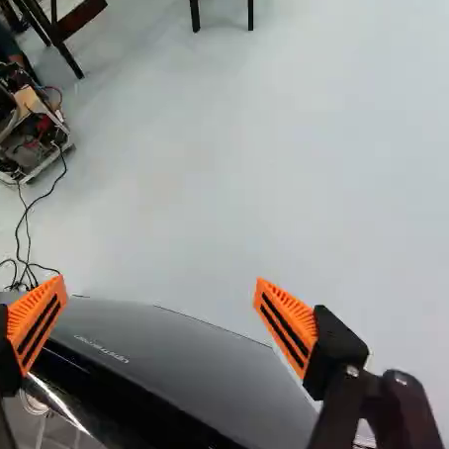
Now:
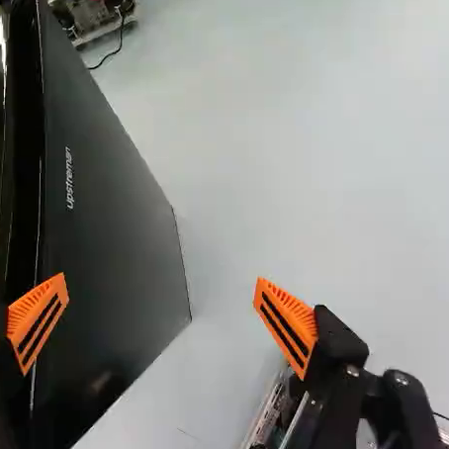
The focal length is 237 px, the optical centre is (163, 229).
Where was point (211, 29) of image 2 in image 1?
[137, 132]
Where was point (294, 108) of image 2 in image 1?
[231, 178]
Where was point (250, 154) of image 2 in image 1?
[210, 232]
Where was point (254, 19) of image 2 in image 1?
[170, 113]
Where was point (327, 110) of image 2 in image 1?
[260, 171]
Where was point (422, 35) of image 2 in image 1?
[313, 79]
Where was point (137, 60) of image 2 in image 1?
[84, 176]
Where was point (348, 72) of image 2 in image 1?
[264, 133]
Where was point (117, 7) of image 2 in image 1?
[52, 141]
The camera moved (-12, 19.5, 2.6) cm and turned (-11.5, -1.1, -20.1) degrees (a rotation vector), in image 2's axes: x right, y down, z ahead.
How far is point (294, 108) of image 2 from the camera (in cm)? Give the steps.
Same point in image 1: (231, 178)
Lens distortion: small
Without the rotation = (231, 178) rotated by (11.5, 1.1, 20.1) degrees = (263, 156)
Shift in y = 156 - 108 = 48 px
Pixels from centre = 156 - 229 = -73 px
Depth = (focal length · move down - pixels from centre · move ahead) / shift = (237 · 19.5 - (-73) · 2.6) / 48 = (4621.5 - (-189.8)) / 48 = 4811.3 / 48 = 100.2 cm
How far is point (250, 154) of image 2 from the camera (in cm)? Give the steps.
Same point in image 1: (210, 232)
Lens distortion: small
Without the rotation = (210, 232) rotated by (11.5, 1.1, 20.1) degrees = (220, 202)
Shift in y = 202 - 154 = 48 px
Pixels from centre = 202 - 229 = -27 px
Depth = (focal length · move down - pixels from centre · move ahead) / shift = (237 · 19.5 - (-27) · 2.6) / 48 = (4621.5 - (-70.2)) / 48 = 4691.7 / 48 = 97.7 cm
